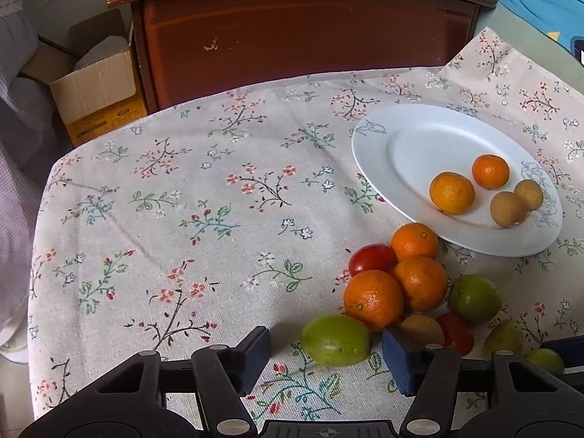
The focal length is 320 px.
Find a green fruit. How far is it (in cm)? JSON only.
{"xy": [334, 339], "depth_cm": 14.9}
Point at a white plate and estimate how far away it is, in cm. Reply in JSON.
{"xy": [404, 146], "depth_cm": 28.0}
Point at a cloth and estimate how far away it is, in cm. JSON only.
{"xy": [216, 218], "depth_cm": 21.8}
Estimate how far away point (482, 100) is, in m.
0.39
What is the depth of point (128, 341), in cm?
15.5
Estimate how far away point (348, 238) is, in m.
0.21
